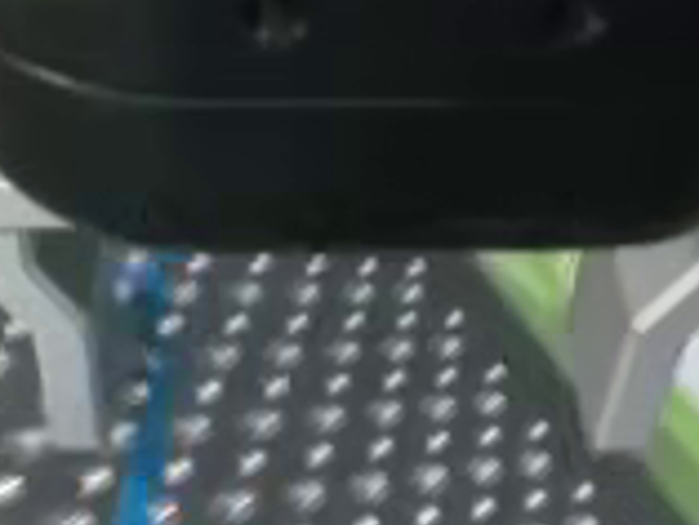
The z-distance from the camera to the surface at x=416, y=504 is 29.9 centimetres.
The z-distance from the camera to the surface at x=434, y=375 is 34.4 centimetres.
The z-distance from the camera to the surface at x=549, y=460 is 34.3 centimetres.
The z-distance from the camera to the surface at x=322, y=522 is 27.7 centimetres.
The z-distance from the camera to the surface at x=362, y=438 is 30.7 centimetres.
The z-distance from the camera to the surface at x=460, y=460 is 32.1 centimetres.
